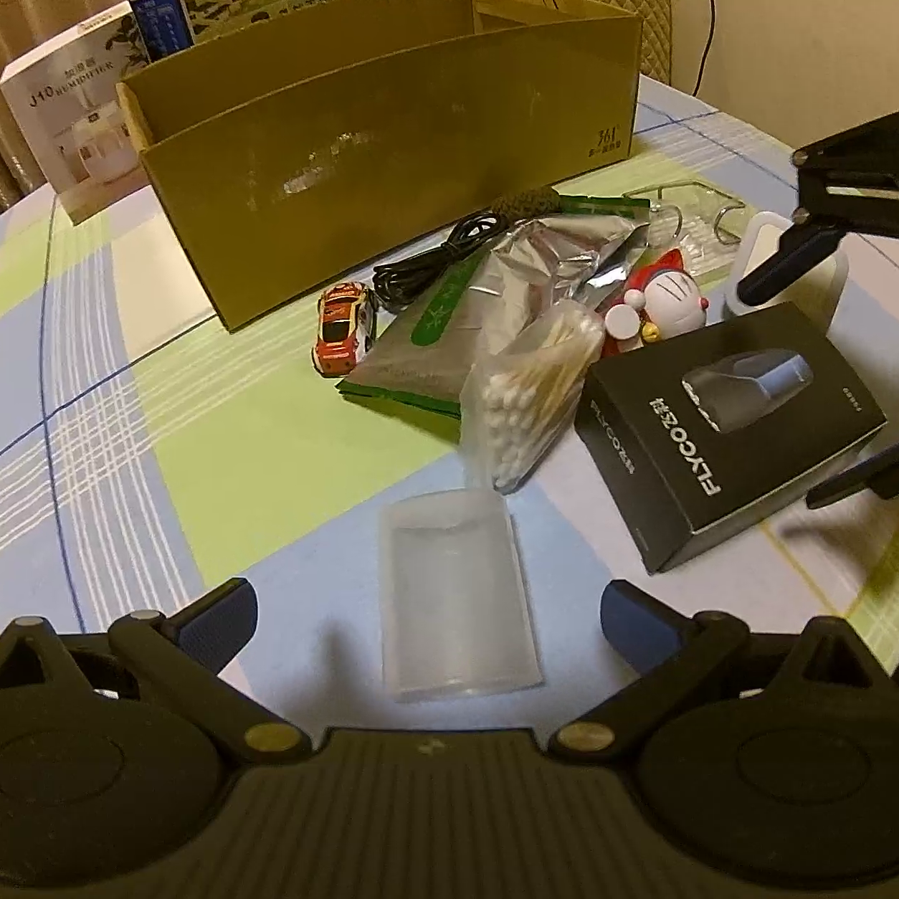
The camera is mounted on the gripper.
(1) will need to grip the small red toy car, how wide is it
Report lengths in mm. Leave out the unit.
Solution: 29
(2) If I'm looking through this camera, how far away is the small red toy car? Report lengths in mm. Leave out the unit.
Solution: 271
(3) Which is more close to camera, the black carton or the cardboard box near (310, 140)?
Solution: black carton
